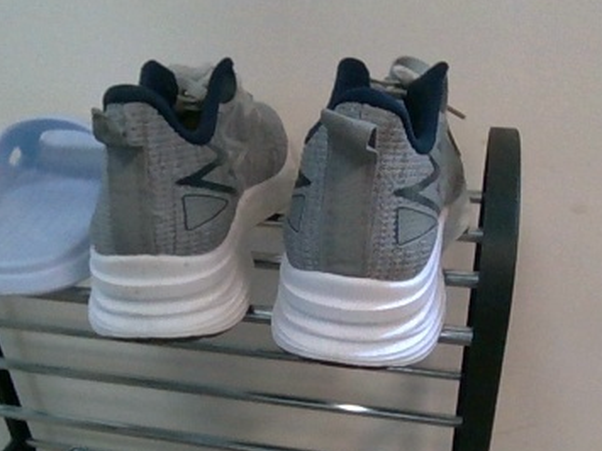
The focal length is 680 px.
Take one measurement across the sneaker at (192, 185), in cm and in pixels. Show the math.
Actual size: about 15.0 cm
Edges: (189, 335), (196, 67)
Size in the image = sqrt((196 - 189)^2 + (335 - 67)^2) = 268 px
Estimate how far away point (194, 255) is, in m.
0.34
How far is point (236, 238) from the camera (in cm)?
36.0
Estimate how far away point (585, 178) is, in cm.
52.5
